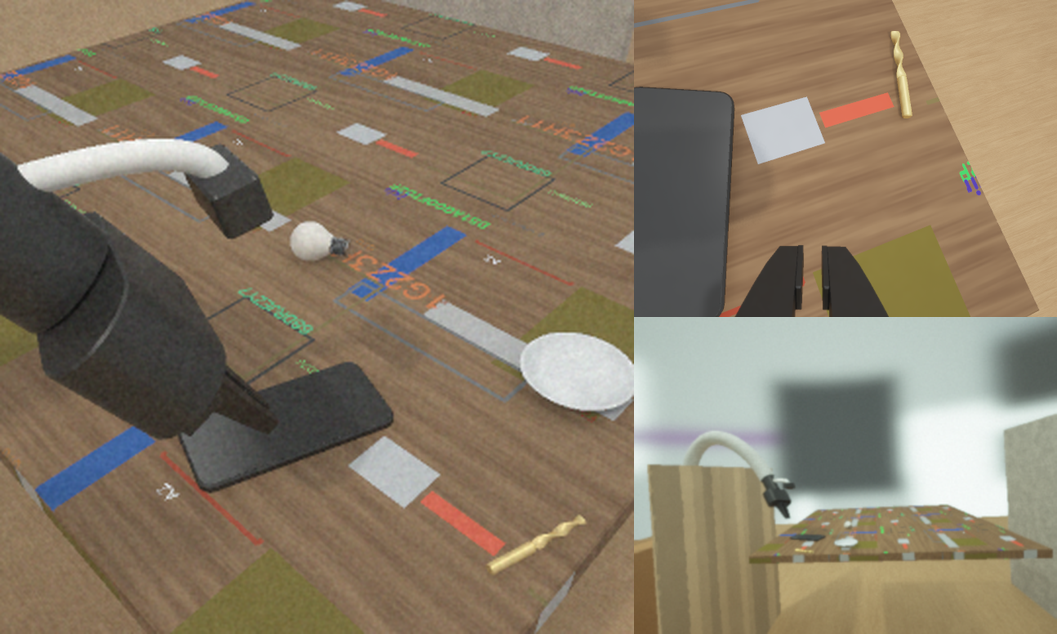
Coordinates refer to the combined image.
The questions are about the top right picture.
Query: How does the arm need to move the fingertips, in the gripper frame, to reach the drill bit?
Result: right 2.7 inches, up 1.8 inches and forward 6.5 inches
Query: How much reach is still needed along the approach axis to get level with the phone?
Result: approximately 3.1 inches
Query: Hey, is the hand aimed at the phone to within about 1.9 inches?
Result: no
